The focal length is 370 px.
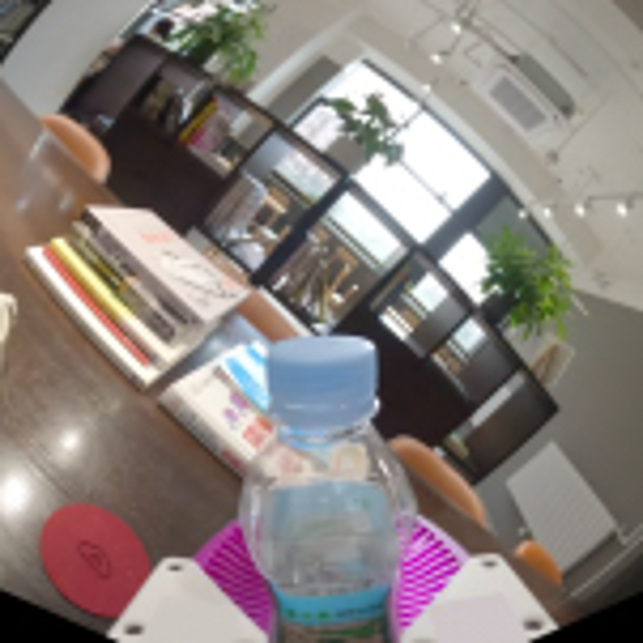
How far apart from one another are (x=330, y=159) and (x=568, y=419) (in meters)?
3.762

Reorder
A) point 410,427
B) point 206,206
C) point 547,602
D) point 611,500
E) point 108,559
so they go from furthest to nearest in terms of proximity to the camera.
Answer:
1. point 611,500
2. point 410,427
3. point 206,206
4. point 547,602
5. point 108,559

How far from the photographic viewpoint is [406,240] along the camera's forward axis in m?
1.547

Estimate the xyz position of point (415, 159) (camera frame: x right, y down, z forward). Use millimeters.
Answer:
(1499, -2661, 5528)

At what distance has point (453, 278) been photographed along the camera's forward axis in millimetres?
1498

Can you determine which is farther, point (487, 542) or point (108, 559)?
point (487, 542)

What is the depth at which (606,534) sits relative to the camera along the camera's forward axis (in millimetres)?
1954

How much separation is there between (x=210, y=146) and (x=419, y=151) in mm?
4839

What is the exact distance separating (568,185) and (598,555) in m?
5.027

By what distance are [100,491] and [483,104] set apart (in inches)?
248.09

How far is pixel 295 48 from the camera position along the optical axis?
442.9cm

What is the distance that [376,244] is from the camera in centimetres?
541.9

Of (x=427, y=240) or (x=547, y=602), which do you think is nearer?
(x=547, y=602)

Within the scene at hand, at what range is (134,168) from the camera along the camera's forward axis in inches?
57.19

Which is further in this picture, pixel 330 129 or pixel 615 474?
pixel 330 129

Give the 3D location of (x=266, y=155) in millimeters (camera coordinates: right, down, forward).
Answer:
(-249, -757, 1557)

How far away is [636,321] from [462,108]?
155.49 inches

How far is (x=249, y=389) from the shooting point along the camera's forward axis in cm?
46.9

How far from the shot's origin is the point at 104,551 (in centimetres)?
18.9

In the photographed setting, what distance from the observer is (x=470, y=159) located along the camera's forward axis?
17.864ft

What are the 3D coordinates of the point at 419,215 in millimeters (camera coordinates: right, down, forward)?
(1571, -1751, 5738)

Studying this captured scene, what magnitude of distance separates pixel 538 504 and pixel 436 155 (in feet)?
17.132

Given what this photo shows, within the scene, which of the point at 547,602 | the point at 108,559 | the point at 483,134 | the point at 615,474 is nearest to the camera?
the point at 108,559
